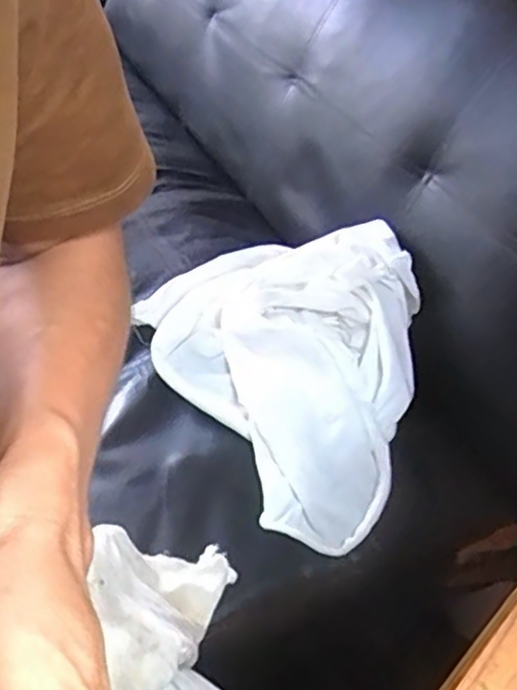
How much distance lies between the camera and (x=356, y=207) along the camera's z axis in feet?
3.298

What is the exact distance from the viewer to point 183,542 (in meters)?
0.679

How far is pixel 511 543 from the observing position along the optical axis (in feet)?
2.417

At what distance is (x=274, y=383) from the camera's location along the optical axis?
2.564ft

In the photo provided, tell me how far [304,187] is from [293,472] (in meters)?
0.554

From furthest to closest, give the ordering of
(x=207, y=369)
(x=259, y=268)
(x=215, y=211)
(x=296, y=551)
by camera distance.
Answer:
(x=215, y=211) → (x=259, y=268) → (x=207, y=369) → (x=296, y=551)

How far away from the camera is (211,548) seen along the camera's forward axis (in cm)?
65.7

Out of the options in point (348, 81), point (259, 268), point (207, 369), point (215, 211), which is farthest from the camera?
point (215, 211)

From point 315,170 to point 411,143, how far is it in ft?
0.710

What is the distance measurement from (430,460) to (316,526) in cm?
16.5

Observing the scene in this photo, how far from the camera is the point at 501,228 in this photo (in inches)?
30.83

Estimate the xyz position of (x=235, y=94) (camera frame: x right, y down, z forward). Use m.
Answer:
(-0.043, -0.480, 1.320)

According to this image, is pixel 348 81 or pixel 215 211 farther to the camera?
pixel 215 211

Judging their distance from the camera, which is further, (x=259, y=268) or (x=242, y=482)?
(x=259, y=268)

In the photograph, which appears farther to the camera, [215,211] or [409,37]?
[215,211]

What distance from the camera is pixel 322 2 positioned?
1135 mm

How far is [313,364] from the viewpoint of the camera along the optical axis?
0.762 meters

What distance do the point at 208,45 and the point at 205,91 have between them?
10.9cm

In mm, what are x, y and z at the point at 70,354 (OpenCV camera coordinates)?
(-90, 4, 331)

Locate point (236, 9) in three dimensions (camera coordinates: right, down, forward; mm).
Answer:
(-43, -665, 1358)

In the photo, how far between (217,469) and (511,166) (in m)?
0.459

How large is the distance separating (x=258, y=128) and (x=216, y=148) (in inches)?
5.66

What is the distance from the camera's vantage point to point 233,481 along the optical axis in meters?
0.719
